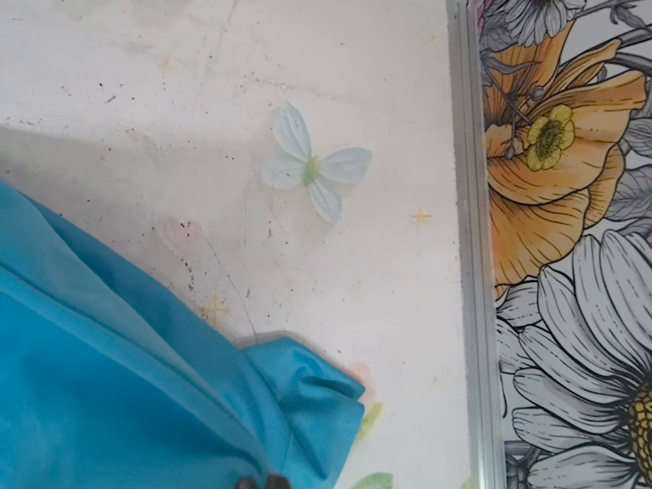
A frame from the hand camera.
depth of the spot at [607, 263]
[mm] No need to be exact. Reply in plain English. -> I'd say 443 millimeters.
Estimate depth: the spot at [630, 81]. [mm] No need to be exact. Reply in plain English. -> I'd estimate 443 millimeters.
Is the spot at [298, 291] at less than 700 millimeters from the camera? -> Yes
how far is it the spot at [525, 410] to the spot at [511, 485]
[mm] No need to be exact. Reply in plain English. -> Just about 77 millimeters.
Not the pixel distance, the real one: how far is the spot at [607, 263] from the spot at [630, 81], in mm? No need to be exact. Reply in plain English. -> 153 millimeters or so.
